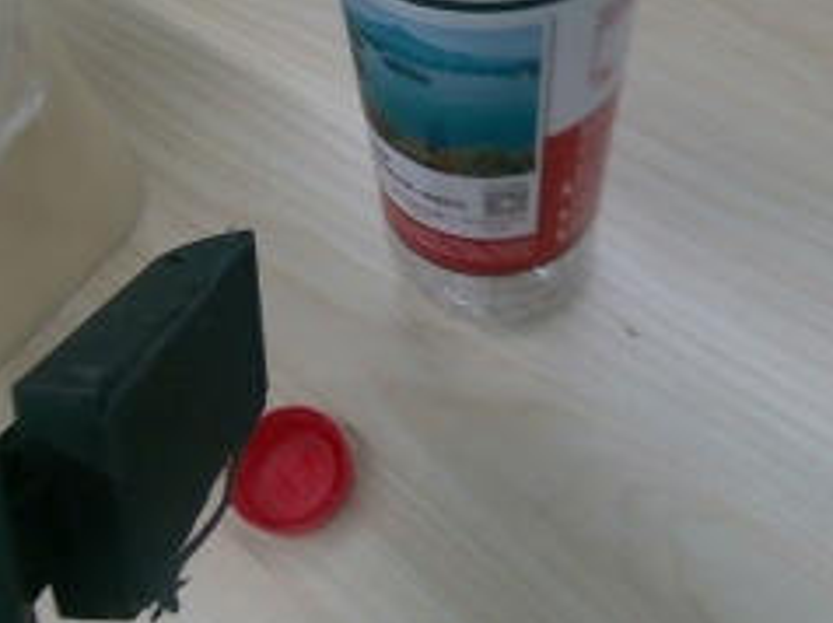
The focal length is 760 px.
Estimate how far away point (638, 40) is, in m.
0.295
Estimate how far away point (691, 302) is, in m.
0.234
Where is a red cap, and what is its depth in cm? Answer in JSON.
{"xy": [292, 481], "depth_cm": 20.5}
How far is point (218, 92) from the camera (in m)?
0.289
